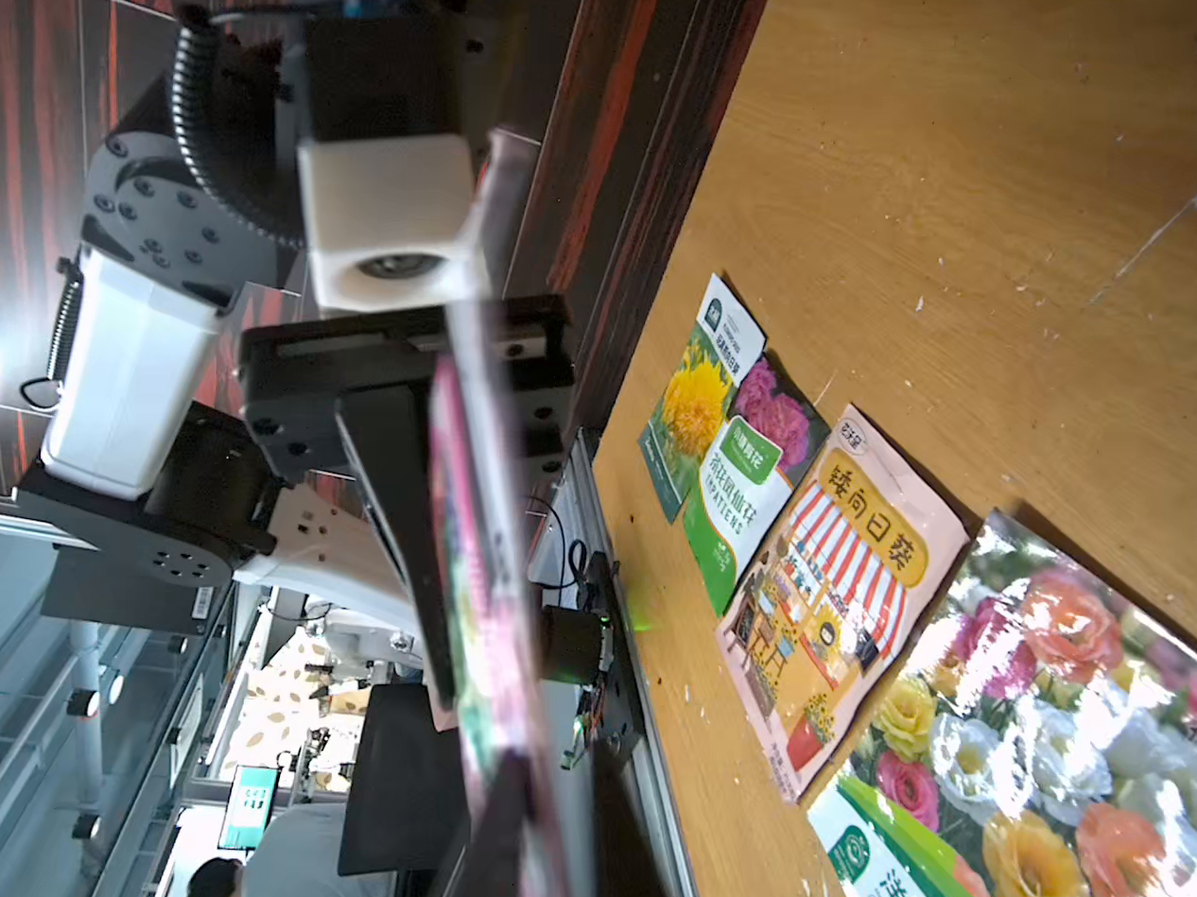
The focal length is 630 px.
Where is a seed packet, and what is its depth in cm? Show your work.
Pixel: (727, 342)
Opposite edges: (657, 497), (741, 304)
Apparent span = √((741 − 657)² + (497 − 304)²) = 210 px
Real span ≈ 17.4 cm
Distance from the camera = focal length × real span ÷ apparent span = 630 × 17.4 ÷ 210 = 52.2 cm
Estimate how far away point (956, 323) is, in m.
0.295
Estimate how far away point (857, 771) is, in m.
0.296
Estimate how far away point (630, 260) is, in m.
0.755
